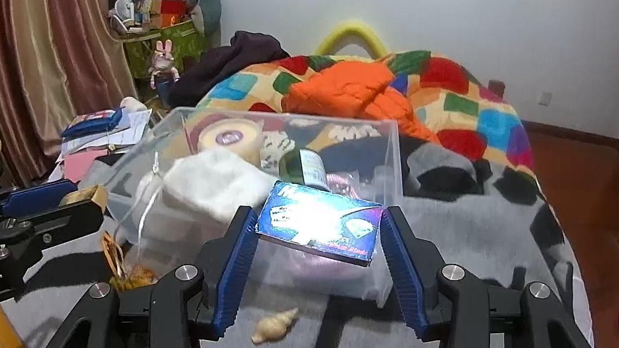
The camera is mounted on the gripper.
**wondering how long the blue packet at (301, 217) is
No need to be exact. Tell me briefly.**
Roughly 47 mm.

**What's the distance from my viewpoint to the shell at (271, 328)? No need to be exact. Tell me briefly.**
Close to 184 mm.

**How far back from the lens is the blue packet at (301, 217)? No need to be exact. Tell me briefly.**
Maybe 118 mm.

